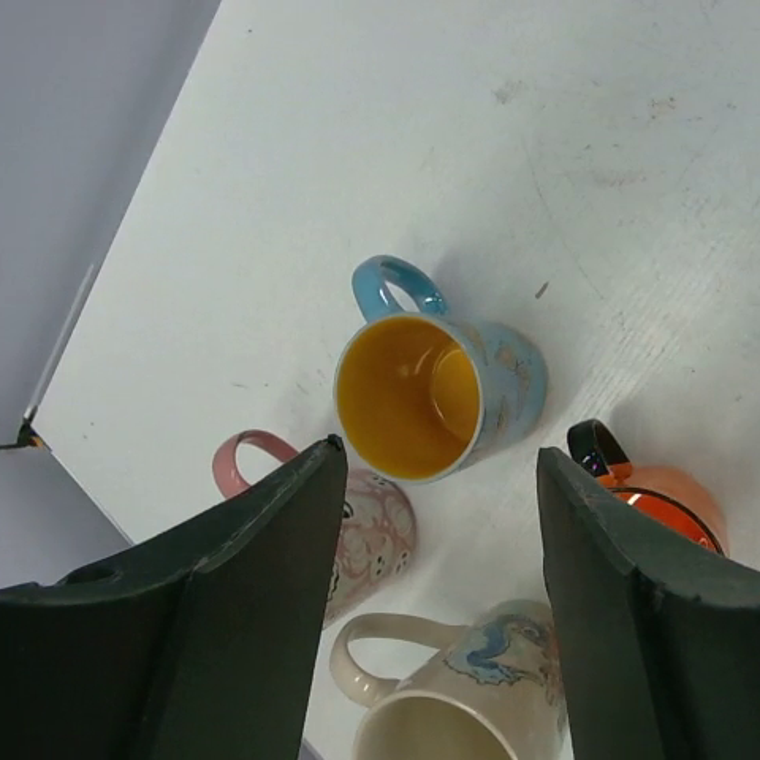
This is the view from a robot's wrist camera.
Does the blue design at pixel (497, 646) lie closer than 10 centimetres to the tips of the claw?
No.
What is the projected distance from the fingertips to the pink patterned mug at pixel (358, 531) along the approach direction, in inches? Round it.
3 inches.
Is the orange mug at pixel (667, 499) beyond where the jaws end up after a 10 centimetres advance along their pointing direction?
No.
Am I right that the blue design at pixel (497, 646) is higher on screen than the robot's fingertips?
No.
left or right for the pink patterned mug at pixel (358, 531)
Left.
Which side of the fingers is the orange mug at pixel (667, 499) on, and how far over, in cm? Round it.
Right by 10 centimetres.
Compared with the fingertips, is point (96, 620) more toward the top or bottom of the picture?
Bottom.
